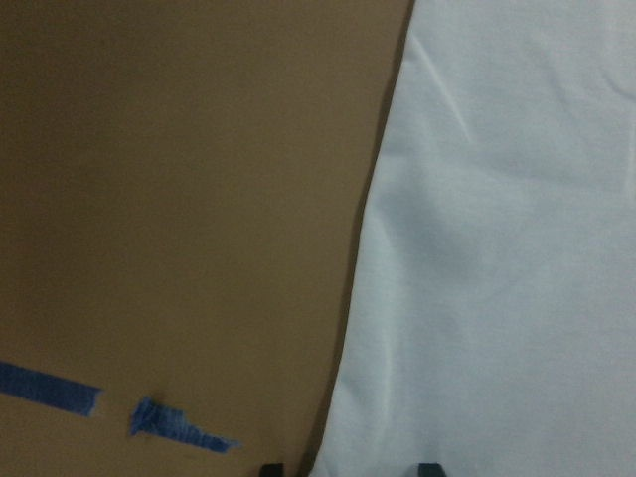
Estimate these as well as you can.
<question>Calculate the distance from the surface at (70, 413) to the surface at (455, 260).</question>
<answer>I get 13.8 centimeters.</answer>
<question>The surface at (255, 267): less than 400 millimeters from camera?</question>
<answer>yep</answer>
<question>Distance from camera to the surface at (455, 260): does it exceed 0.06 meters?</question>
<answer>yep</answer>
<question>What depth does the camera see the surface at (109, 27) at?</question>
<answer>Depth: 15.7 centimeters.</answer>
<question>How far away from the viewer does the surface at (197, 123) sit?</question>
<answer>It's about 15.6 centimeters away.</answer>
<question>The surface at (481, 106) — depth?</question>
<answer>Somewhere near 15.5 centimeters.</answer>
